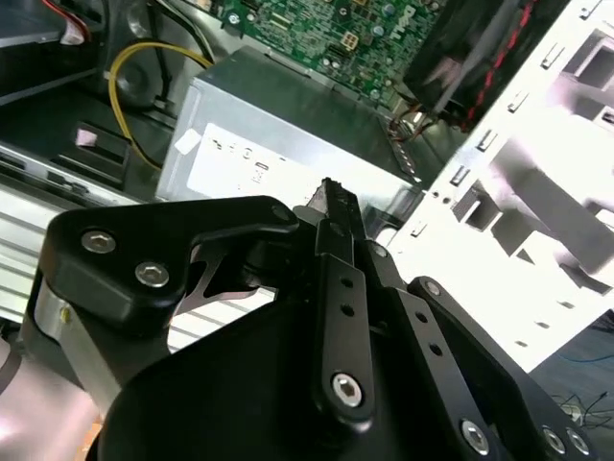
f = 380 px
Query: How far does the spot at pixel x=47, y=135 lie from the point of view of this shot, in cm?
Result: Approx. 25.7 centimetres
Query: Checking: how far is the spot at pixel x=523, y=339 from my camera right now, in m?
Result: Approx. 0.503 metres
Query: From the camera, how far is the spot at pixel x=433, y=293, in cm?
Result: Approx. 11.8 centimetres
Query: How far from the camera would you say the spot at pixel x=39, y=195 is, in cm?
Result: Approx. 22.0 centimetres
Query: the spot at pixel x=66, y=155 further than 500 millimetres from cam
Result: Nope
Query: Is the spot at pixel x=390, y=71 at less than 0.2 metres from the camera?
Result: Nope
